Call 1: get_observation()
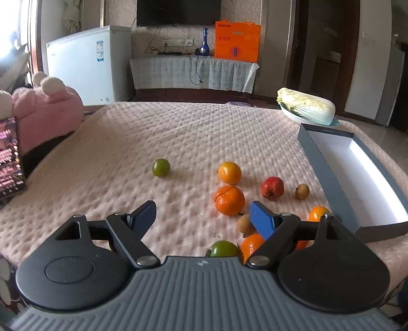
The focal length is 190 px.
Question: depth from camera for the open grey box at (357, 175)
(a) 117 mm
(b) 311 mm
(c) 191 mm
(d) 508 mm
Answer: b

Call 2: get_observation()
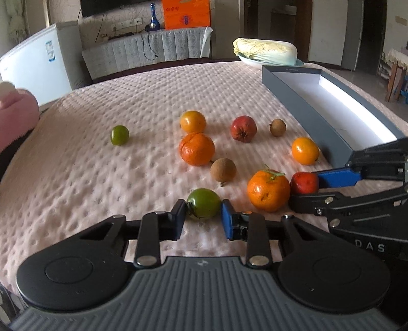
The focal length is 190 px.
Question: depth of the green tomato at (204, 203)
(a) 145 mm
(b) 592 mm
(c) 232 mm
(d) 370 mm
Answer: a

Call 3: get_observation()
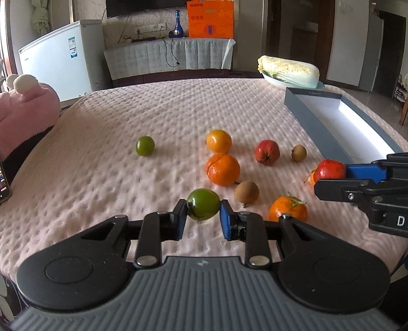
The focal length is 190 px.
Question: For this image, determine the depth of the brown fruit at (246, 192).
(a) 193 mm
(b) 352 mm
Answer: a

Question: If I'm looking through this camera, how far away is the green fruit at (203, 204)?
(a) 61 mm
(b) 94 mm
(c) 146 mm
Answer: c

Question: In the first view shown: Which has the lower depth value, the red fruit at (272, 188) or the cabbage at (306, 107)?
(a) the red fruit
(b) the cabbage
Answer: a

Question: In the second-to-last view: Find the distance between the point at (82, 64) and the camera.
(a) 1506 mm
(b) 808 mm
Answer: a

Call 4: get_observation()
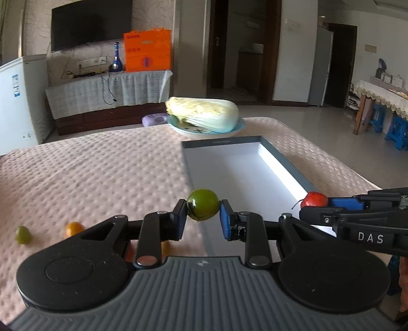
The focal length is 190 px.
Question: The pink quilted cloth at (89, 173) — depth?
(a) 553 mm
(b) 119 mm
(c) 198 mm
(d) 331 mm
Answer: d

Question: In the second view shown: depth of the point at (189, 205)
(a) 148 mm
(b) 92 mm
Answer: a

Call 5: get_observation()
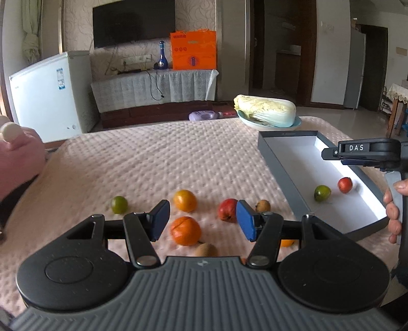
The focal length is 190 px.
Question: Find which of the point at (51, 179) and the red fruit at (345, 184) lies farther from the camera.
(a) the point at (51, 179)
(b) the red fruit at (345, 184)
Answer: a

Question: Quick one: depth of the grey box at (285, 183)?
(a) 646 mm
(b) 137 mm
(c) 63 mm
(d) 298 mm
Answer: d

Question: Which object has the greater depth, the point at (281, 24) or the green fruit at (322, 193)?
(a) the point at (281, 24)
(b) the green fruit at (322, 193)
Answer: a

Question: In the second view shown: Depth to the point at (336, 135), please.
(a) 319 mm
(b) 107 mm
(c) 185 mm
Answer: c

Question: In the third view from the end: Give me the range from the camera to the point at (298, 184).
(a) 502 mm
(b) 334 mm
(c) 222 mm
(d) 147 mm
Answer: c

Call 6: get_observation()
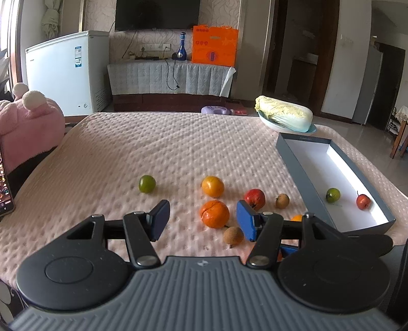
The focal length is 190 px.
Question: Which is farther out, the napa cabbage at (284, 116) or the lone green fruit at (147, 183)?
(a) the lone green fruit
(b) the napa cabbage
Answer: b

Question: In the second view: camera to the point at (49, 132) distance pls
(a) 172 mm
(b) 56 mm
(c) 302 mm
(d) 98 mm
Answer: c

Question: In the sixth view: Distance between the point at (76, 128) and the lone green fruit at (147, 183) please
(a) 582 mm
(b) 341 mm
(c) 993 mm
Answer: b

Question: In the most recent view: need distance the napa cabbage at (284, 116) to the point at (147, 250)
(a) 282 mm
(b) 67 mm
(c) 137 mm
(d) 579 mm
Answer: d

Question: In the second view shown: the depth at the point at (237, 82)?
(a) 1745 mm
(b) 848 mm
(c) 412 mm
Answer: c

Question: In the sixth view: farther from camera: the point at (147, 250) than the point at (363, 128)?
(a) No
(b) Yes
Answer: a

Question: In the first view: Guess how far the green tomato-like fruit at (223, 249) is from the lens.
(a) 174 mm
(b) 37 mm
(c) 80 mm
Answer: a

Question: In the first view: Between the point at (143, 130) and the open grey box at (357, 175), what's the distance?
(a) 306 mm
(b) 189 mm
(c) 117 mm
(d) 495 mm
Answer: d

